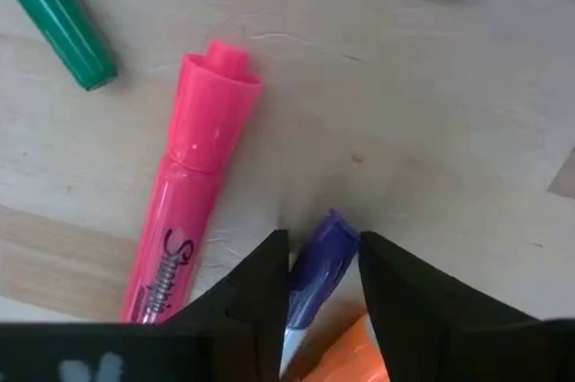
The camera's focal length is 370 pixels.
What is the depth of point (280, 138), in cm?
9.5
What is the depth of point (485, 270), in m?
0.103
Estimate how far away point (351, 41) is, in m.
0.085
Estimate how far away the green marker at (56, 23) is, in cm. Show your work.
Actual size ≈ 1.1 cm
Edge pixels: (42, 34), (81, 5)
Apparent size = √((81 - 42)² + (34 - 5)²) = 49 px
Depth = focal length · actual size / apparent size = 370 · 1.1 / 49 = 8.3 cm
